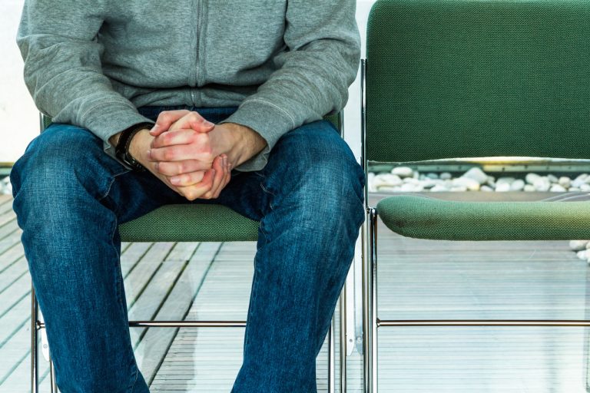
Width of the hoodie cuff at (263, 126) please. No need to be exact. Approx. 10 centimeters
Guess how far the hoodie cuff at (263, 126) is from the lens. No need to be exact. Approx. 157 centimeters
